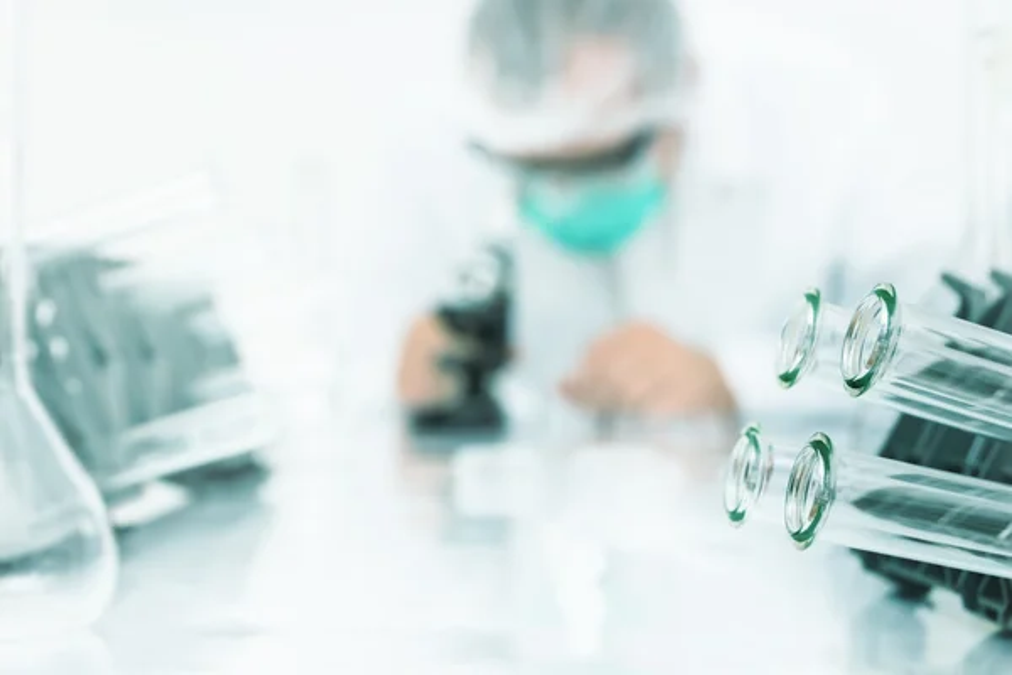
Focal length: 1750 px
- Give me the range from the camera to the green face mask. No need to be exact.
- The distance from the camera to the green face mask is 6ft.
